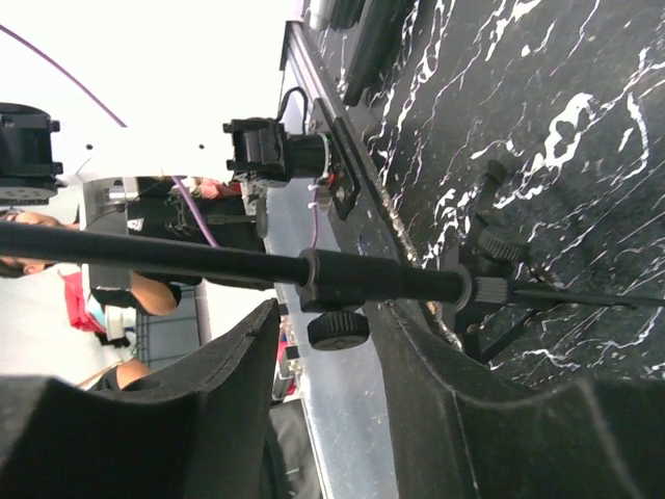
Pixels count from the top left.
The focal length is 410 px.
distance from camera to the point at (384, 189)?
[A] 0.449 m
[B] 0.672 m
A
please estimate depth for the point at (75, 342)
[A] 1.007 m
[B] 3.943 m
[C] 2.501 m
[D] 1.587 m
C
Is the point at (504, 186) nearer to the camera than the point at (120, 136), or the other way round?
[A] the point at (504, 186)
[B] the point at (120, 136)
A
